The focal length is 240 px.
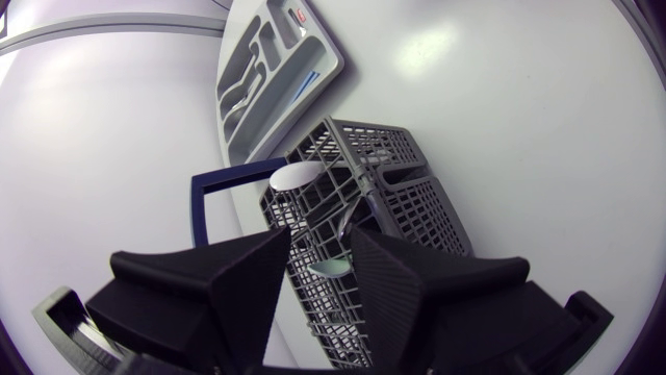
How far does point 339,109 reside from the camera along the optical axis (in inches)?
12.59

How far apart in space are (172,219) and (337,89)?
56.4 cm

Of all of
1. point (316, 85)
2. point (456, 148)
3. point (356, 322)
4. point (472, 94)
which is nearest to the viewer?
point (356, 322)

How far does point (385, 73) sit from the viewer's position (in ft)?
0.84

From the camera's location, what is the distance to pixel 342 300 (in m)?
0.17

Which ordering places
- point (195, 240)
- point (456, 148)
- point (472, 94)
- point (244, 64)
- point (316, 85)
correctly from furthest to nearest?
1. point (244, 64)
2. point (316, 85)
3. point (456, 148)
4. point (472, 94)
5. point (195, 240)

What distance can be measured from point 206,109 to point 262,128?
46.7 cm

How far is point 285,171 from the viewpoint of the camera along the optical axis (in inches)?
6.73

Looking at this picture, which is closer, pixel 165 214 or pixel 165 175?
pixel 165 214

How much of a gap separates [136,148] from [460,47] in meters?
0.82

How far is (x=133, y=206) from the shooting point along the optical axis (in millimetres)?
497

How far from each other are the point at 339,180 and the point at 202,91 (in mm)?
885

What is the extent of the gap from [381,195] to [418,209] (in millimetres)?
46

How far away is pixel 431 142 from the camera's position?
22.6 centimetres

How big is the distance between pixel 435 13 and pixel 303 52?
0.20 metres

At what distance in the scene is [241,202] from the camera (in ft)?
2.03

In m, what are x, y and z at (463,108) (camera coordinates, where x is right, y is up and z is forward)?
(0.136, 0.059, 0.195)

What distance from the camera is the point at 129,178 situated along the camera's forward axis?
52.0cm

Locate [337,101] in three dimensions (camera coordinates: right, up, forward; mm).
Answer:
(20, 96, 321)

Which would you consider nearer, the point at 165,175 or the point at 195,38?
the point at 165,175

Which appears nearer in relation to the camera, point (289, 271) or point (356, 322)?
point (356, 322)

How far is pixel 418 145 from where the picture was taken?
23.7cm

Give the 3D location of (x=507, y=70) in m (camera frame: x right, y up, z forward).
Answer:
(0.169, 0.092, 0.153)
